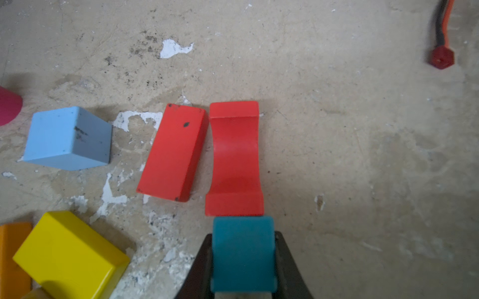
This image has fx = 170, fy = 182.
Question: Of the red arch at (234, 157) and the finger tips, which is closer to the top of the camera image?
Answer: The red arch at (234, 157) is closer to the top edge than the finger tips.

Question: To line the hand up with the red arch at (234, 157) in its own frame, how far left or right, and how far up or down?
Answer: Shift 0.002 m to the left and 0.033 m up.

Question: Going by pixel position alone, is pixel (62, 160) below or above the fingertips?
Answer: In the picture, pixel (62, 160) is above the fingertips.

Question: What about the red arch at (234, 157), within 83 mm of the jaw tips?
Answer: yes

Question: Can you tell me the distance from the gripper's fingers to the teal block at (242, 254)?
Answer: It measures 0.017 m.

